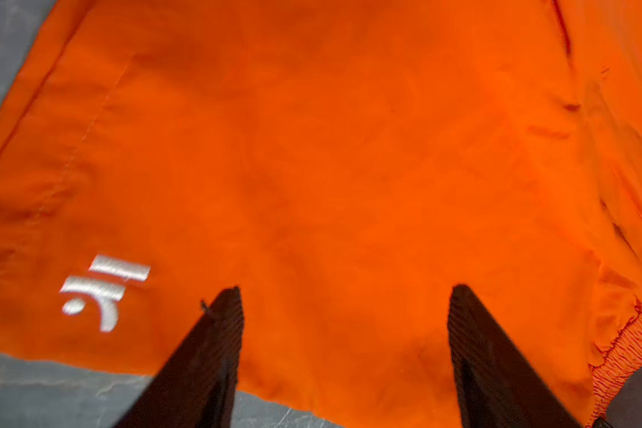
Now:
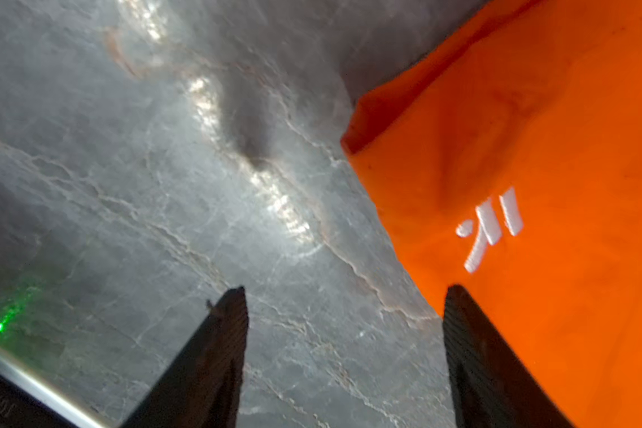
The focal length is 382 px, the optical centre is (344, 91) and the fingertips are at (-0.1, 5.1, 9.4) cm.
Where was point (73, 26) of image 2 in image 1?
out of view
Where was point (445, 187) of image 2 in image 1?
[8, 298]
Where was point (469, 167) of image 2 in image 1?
[22, 273]
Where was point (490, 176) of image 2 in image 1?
[56, 264]
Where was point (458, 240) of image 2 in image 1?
[77, 316]
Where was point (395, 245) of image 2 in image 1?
[15, 354]
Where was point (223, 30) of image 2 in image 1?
out of view
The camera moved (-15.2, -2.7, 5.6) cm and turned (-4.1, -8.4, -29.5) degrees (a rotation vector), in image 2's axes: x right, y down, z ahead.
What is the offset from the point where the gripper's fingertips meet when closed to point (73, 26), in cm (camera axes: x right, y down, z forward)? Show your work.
In image 1: out of view, so can't triangulate
Depth by eye ~ 9.5 cm
Right of the camera = (x - centre x) * depth / focal length = (73 - 344) * 9.5 / 382 = -6.7 cm
Down from the camera = (y - centre y) * depth / focal length = (26 - 91) * 9.5 / 382 = -1.6 cm
From the fingertips = (right, down, depth) - fingertips = (-6.7, -1.6, 9.5) - (-0.1, 5.1, 9.4) = (-6.6, -6.7, 0.1) cm
Between the fingers? no
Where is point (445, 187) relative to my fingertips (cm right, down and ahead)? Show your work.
In image 1: (8, 298)
Lens distortion: small
Corrected for the turn = (8, 298) rotated by (4.1, 8.4, 29.5) degrees = (58, 92)
Disparity in x = 58 - 445 = -387 px
Pixels from centre = 58 - 344 = -286 px
Depth = (focal length * move right - pixels from centre * move ahead) / disparity = (382 * (-15.2) - (-286) * 5.6) / (-387) = (-5806.4 - (-1601.6)) / (-387) = -4204.8 / (-387) = 10.9 cm
Right of the camera = (x - centre x) * depth / focal length = (445 - 344) * 10.9 / 382 = 2.9 cm
Down from the camera = (y - centre y) * depth / focal length = (187 - 91) * 10.9 / 382 = 2.7 cm
From the fingertips = (right, down, depth) - fingertips = (2.9, 2.7, 10.9) - (-0.1, 5.1, 9.4) = (3.0, -2.4, 1.5) cm
Between the fingers? no
